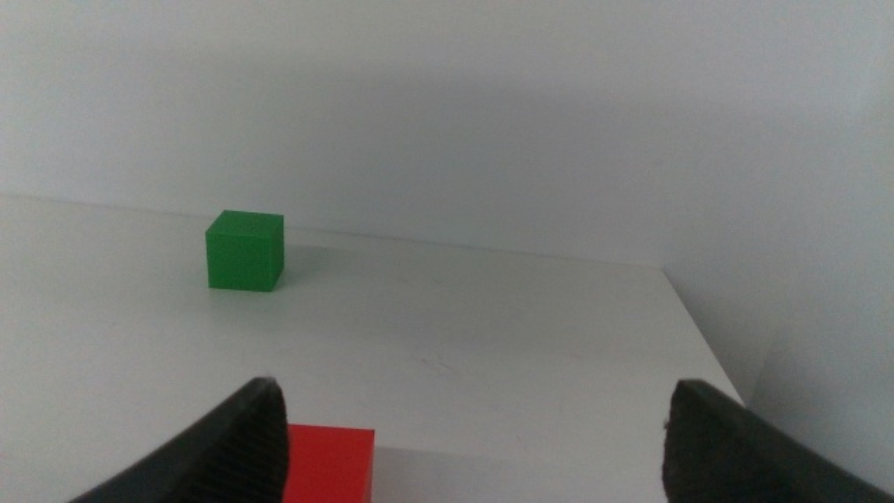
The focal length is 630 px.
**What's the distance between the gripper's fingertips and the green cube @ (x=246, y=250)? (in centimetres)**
43.6 centimeters in a straight line.

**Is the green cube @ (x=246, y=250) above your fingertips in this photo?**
Yes.

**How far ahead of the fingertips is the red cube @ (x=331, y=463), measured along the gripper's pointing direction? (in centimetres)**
About 13.5 centimeters along the axis.

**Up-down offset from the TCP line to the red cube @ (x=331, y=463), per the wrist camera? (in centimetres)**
11.8 centimeters down in the tool frame.

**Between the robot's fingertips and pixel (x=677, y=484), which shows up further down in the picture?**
In the picture, pixel (x=677, y=484) appears further down.

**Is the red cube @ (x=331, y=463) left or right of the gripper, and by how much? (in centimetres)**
Approximately 5.9 centimeters left.

